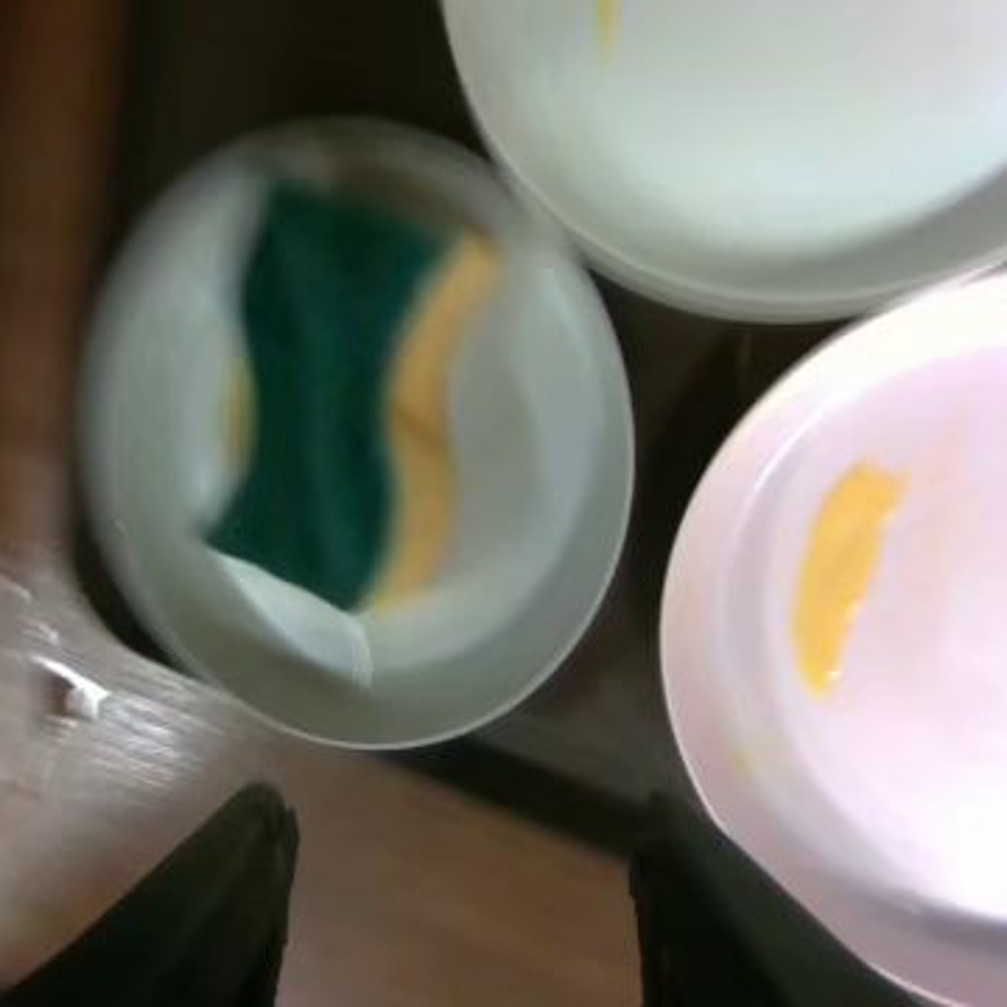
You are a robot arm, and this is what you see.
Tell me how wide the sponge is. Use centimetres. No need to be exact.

7 cm

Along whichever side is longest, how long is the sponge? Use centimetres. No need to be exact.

13 cm

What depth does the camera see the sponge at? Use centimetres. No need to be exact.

28 cm

